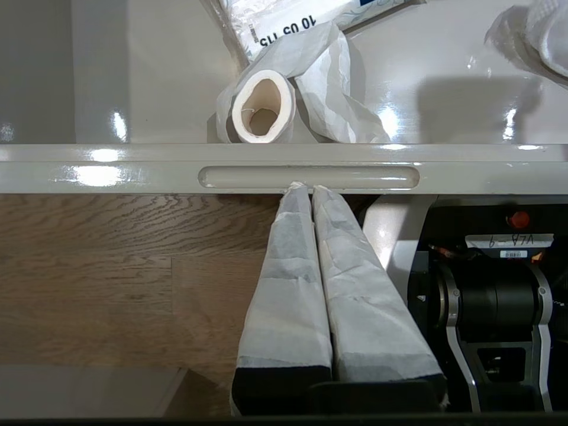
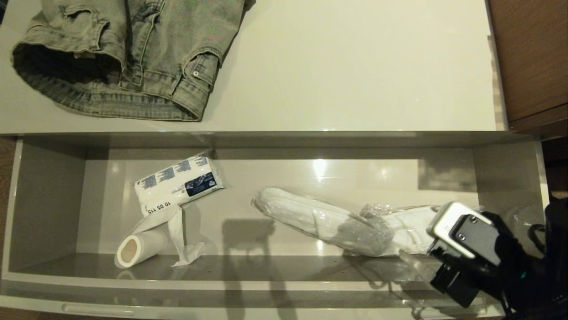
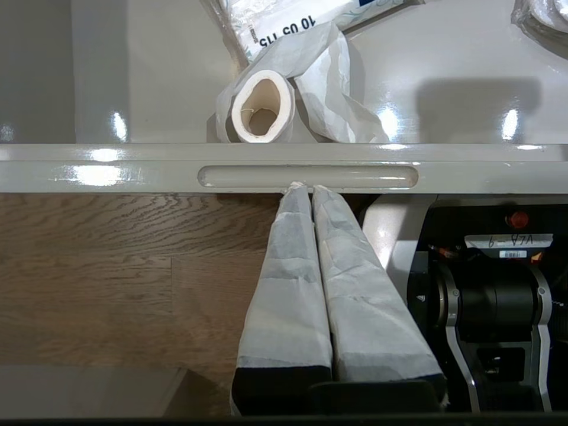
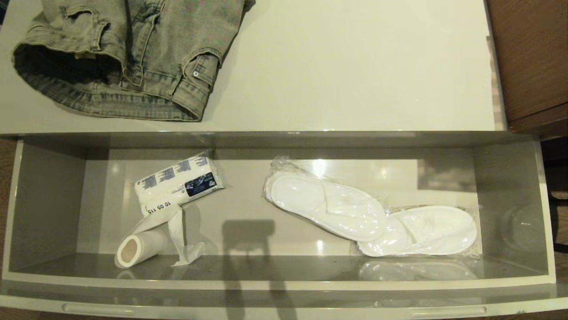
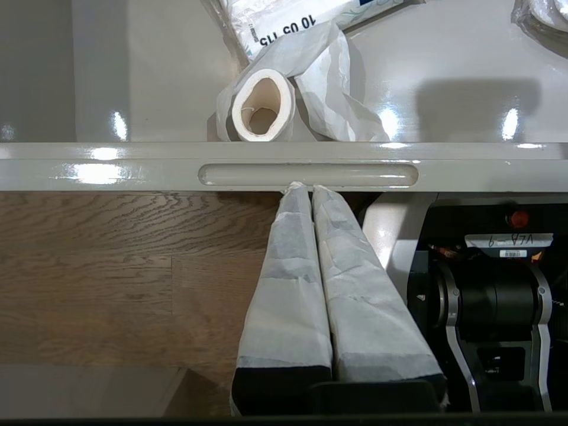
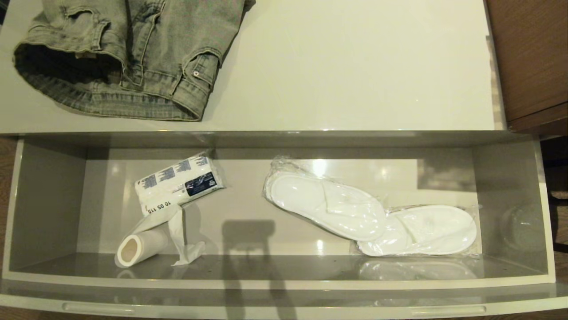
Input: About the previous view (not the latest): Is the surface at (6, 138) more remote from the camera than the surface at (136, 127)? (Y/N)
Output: N.
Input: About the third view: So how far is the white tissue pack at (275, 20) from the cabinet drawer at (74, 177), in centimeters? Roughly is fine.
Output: It's about 26 cm.
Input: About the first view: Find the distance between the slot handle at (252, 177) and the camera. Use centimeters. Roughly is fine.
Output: Roughly 22 cm.
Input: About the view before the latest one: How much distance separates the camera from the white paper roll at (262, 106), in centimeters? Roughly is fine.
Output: Roughly 34 cm.
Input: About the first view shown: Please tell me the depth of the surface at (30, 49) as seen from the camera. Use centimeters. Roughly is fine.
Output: Close to 35 cm.
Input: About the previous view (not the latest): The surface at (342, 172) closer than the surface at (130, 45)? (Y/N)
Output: Y.
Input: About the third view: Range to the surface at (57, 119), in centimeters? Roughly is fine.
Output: That's 39 cm.
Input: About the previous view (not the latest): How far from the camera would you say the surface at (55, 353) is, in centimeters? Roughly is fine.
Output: Approximately 84 cm.
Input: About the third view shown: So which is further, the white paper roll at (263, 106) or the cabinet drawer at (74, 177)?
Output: Farther: the white paper roll
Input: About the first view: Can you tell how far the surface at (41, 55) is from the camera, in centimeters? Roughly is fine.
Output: The camera is 37 cm from the surface at (41, 55).
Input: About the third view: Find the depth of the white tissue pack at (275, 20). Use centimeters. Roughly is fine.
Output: Depth: 38 cm.
